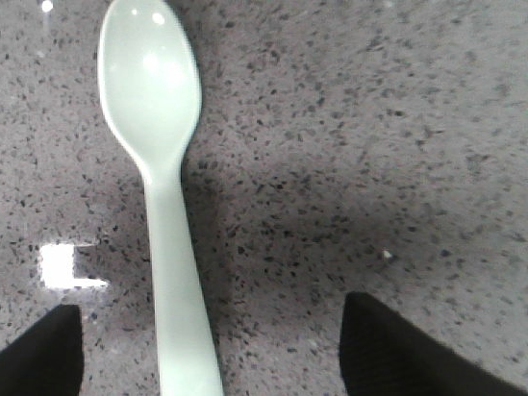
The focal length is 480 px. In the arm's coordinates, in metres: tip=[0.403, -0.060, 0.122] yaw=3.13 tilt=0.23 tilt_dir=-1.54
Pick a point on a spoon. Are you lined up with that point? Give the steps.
Spoon: pixel (148, 76)
Spot straight below the gripper: (209, 273)
Offset right in the image ≈ -0.021 m
Offset up in the image ≈ 0.067 m
Image right, in the arm's axes = (cos(yaw), sin(yaw)) = (cos(3.13), sin(3.13)) = (-1.000, 0.012)
Image up, in the arm's axes = (-sin(yaw), cos(yaw)) = (-0.012, -1.000)
Move = offset right × image right + offset up × image up = -0.021 × (-1.000, 0.012) + 0.067 × (-0.012, -1.000) = (0.020, -0.067) m
New position = tip + move = (0.403, -0.060) + (0.020, -0.067) = (0.423, -0.127) m
Length of the move = √(0.020² + (-0.067)²) = 0.070 m
Lined up (within 0.02 m)? 0.070 ≥ 0.02, so no
